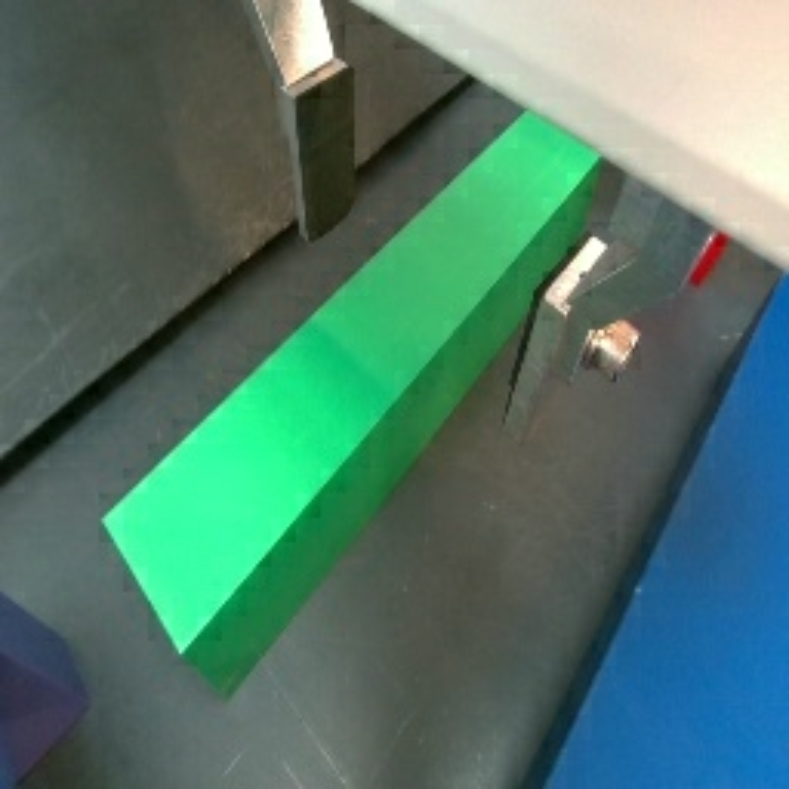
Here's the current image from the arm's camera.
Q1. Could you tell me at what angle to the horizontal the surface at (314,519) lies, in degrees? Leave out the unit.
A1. 89

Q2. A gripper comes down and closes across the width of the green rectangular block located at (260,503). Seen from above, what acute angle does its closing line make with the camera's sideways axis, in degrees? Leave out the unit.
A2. 42

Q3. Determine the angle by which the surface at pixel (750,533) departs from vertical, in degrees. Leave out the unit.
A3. 90

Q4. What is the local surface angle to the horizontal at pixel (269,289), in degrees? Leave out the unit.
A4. 0

